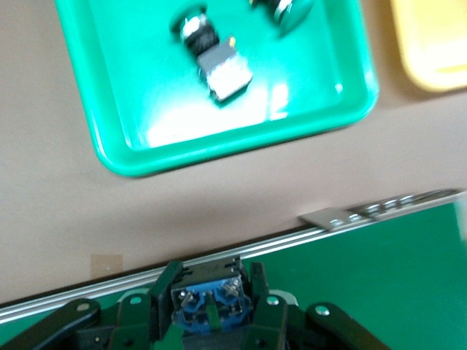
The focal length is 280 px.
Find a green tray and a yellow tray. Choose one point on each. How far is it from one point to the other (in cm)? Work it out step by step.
Green tray: at (155, 120), depth ≈ 26.1 cm
Yellow tray: at (430, 25), depth ≈ 27.8 cm
Gap in the image plane ≈ 28.6 cm
Depth gap = 27.8 - 26.1 = 1.7 cm
Straight-line distance = sqrt(gap in the image plane^2 + depth gap^2) = sqrt(28.6^2 + 1.7^2) = 28.7 cm
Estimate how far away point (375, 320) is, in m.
0.21
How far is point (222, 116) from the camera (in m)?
0.27
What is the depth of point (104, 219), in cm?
26.1
